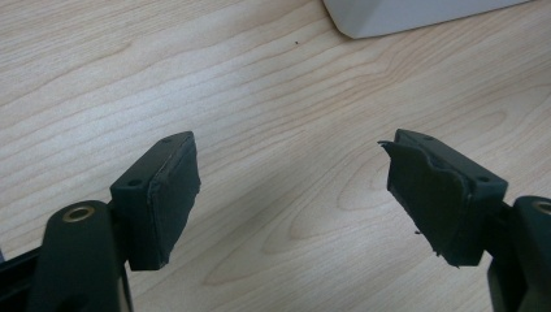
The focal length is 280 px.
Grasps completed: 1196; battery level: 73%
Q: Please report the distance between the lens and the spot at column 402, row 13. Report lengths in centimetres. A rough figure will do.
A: 16 cm
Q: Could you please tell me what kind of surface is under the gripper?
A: It is a light-coloured surface that looks like wood.
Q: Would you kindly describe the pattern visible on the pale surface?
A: It has a wood-grain pattern of flowing, curved lines.
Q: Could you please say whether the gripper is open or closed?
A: The gripper is open, with a clear gap between its two fingers.
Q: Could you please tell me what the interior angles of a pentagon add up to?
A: The interior angles of a pentagon add up to 540 degrees.
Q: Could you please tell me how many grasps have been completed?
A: 1196 grasps have been completed.
